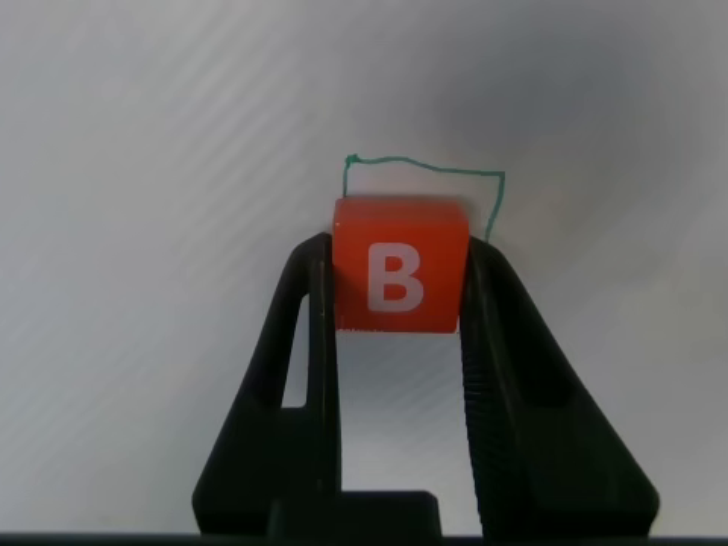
What's the 3D distance the point at <528, 243> to the point at <158, 507>? (Unit: m)
Roughly 0.159 m in a straight line.
i need the depth for the point at <170, 126>
(Unit: m)
0.117 m or so.
Is the point at <557, 414> nearer the camera than the point at <686, 331>, or is it the reverse?
Looks like the point at <557, 414>.
Which lies at the greater depth: the point at <234, 117> or the point at <158, 507>?
I'd go with the point at <158, 507>.
How far does the camera sit from the point at <528, 243>? (Unit: m)
Somewhere near 0.131 m.
If I'm looking through this camera, how far away is the point at <346, 279>? (Unit: m)
Around 0.113 m.
I need the actual distance from the point at <557, 414> to the point at <346, 279>, not the on-screen one. (Unit: m)
roughly 0.054 m
